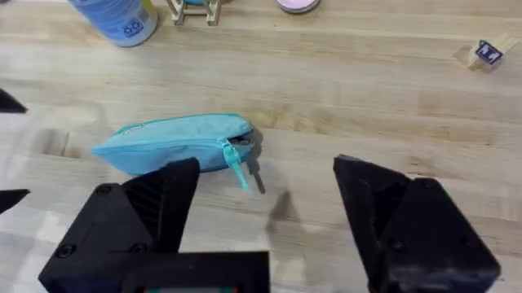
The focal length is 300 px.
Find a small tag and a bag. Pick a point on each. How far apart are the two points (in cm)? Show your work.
Small tag: at (488, 52), depth ≈ 40.8 cm
Bag: at (175, 144), depth ≈ 38.9 cm
Offset across the image ≈ 44.1 cm
Depth offset = 40.8 − 38.9 = 1.9 cm
Distance = √(offset across the image² + depth offset²) = √(44.1² + 1.9²) = 44.1 cm
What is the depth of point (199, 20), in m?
0.557
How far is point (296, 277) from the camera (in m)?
0.407
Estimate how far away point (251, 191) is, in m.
0.450
